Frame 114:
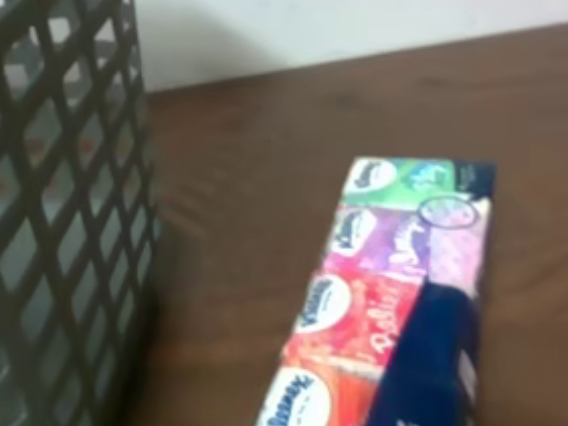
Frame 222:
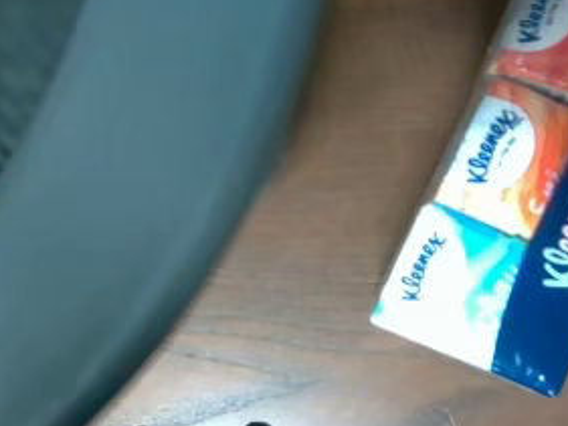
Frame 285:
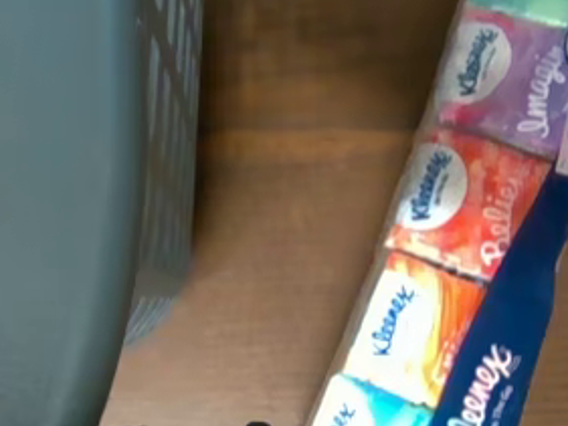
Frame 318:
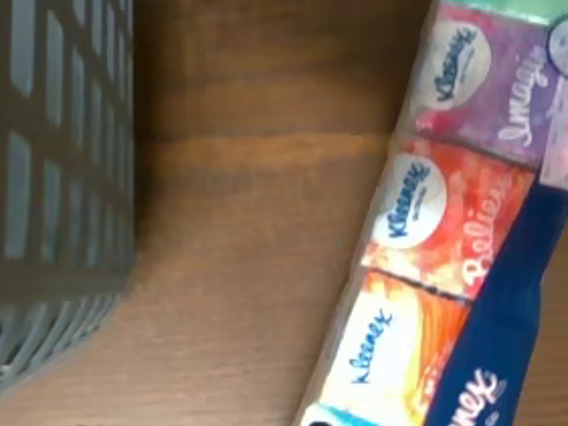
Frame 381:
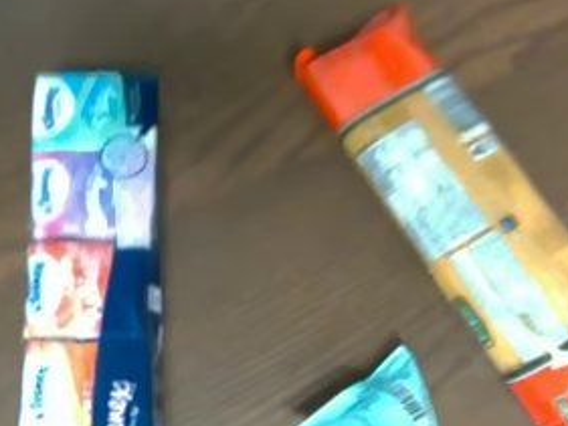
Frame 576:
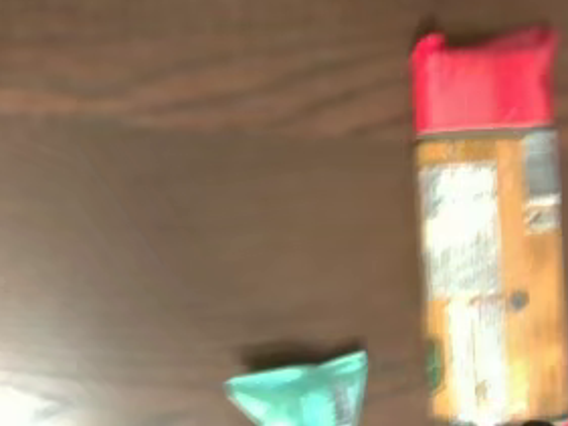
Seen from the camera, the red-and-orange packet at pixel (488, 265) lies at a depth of 0.410 meters.
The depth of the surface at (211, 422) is 0.413 meters.
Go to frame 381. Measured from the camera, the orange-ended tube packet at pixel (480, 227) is 0.409 meters away.
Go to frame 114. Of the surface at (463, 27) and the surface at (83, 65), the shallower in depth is the surface at (83, 65).
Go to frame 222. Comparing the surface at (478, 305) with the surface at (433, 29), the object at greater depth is the surface at (433, 29).
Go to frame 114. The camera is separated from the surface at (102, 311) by 0.267 meters.
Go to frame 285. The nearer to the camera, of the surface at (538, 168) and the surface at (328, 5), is the surface at (538, 168).
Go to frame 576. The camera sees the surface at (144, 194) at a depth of 0.409 meters.
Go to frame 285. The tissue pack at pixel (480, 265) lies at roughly 0.264 meters from the camera.
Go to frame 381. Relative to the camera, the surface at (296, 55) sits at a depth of 0.468 meters.
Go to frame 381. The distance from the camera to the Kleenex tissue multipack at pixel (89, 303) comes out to 0.338 meters.
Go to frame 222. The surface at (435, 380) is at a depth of 0.316 meters.
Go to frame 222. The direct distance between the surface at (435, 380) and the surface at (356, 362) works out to 0.037 meters.
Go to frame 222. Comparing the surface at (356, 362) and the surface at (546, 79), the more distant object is the surface at (356, 362).
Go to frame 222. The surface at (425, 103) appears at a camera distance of 0.326 meters.
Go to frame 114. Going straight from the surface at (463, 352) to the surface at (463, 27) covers 0.433 meters.
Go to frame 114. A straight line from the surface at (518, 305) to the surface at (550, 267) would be 0.036 meters long.
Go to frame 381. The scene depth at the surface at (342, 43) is 0.474 meters.
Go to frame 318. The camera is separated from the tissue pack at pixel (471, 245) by 0.248 meters.
